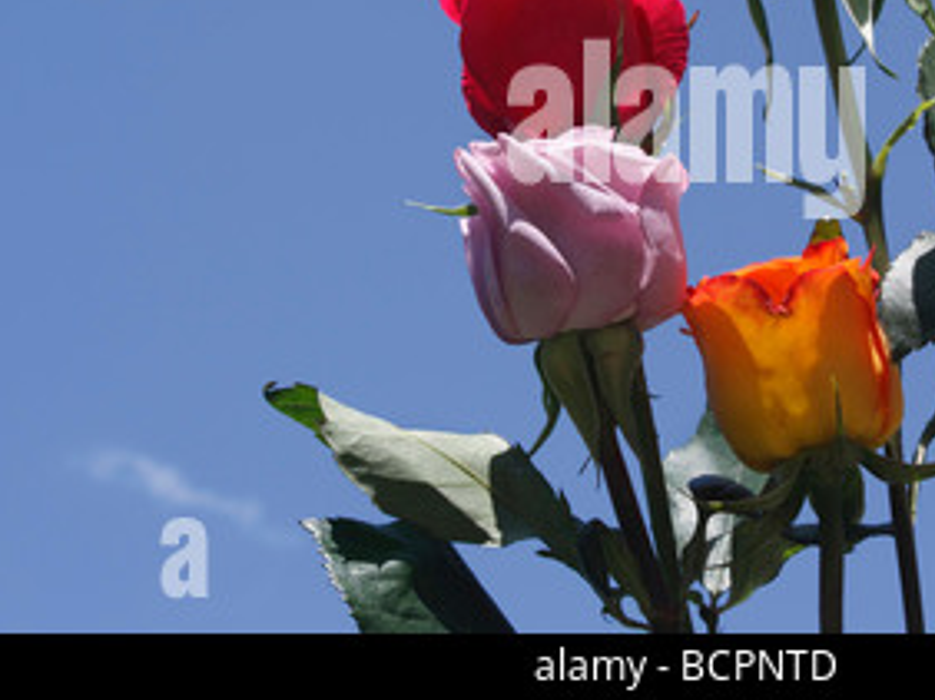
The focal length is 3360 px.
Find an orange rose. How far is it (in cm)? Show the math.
Location: (797, 356)
Opposite edges: (747, 267), (867, 446)
Span in pixels = √((867 − 747)² + (446 − 267)²) = 216 px
Actual span ≈ 5.0 cm
Depth = focal length × actual span ÷ span in pixels = 3360 × 5.0 ÷ 216 = 77.8 cm
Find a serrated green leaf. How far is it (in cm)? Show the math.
Location: (445, 479)
Opposite edges: (280, 406), (575, 535)
Span in pixels = √((575 − 280)² + (535 − 406)²) = 322 px
Actual span ≈ 7.6 cm
Depth = focal length × actual span ÷ span in pixels = 3360 × 7.6 ÷ 322 = 79.3 cm
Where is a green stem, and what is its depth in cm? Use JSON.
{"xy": [870, 233], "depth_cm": 80.9}
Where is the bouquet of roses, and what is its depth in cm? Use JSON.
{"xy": [823, 293], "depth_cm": 77.9}
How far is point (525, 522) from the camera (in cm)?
79.7
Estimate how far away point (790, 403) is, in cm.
78.0
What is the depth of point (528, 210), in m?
0.771
